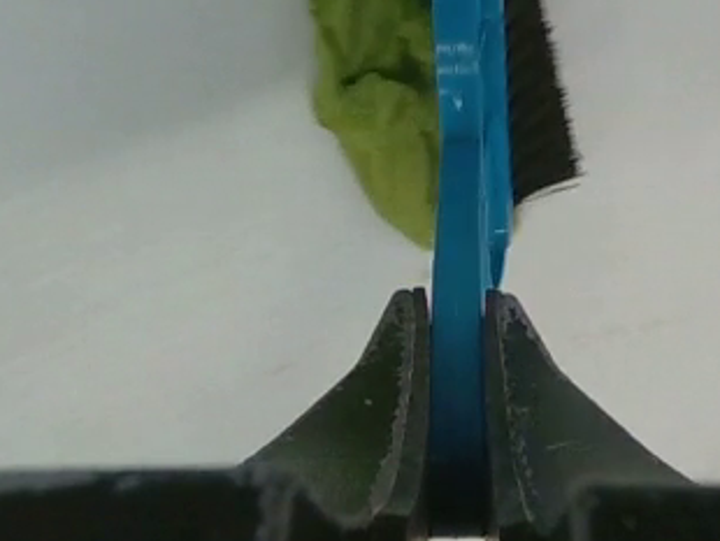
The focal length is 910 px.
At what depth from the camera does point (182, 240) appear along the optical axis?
0.220 m

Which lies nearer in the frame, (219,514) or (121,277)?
(219,514)

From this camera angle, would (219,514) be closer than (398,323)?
Yes

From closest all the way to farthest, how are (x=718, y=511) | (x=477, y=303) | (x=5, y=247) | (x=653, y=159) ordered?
1. (x=718, y=511)
2. (x=477, y=303)
3. (x=5, y=247)
4. (x=653, y=159)

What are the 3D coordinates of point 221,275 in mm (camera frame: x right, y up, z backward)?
(-33, -1, -227)

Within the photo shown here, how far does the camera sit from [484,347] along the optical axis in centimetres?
11.6

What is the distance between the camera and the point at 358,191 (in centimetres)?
23.0

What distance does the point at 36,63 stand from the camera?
0.634 ft

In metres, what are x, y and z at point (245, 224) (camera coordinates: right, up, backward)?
(-0.027, 0.011, -0.224)

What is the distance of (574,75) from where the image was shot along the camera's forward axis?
0.782 feet

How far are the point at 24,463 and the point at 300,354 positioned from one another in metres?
0.070

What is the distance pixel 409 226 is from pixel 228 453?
78mm

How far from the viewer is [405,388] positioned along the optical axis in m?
0.101

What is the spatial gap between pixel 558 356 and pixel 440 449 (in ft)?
0.652

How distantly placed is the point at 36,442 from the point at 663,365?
0.189 m

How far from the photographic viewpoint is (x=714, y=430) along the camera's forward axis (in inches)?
12.52

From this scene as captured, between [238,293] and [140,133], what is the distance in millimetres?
47

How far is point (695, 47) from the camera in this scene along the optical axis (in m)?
0.248

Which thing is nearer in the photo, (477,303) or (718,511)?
(718,511)

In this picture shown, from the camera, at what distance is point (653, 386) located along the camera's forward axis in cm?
29.7

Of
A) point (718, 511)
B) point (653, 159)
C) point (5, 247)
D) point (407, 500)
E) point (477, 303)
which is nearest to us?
point (718, 511)

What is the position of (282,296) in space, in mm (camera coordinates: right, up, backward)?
(-19, -6, -235)
